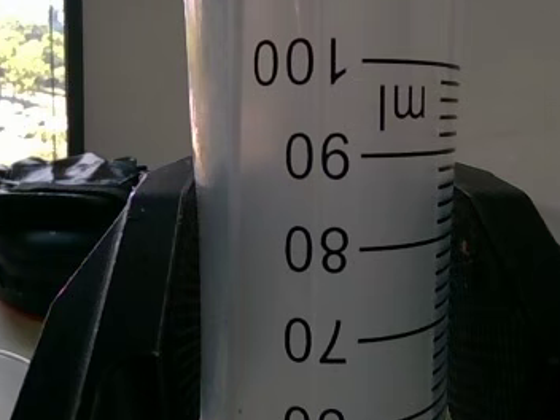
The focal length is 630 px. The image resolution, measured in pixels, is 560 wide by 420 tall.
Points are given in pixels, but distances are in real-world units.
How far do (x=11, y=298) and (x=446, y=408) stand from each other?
0.429 meters

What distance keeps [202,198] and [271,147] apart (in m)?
0.012

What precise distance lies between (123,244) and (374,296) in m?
0.029

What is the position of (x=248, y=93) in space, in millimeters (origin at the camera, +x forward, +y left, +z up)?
(70, 3, 13)

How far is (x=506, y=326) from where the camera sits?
7.0cm

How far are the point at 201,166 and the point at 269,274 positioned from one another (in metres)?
0.016

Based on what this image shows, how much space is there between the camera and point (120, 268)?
0.222 ft

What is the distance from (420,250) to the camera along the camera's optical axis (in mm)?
74

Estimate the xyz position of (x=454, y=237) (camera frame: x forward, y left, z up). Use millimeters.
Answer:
(79, -21, -3)

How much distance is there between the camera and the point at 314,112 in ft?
0.224

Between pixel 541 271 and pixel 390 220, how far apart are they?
0.016 m

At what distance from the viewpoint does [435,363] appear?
80 mm

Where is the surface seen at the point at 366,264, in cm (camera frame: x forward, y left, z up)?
(7.2, -1.0, -0.6)

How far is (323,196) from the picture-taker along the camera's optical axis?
70 millimetres

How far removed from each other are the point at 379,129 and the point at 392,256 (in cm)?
1.4

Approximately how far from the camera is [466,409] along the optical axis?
80mm

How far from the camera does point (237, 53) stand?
69 mm

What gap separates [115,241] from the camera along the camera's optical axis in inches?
2.85
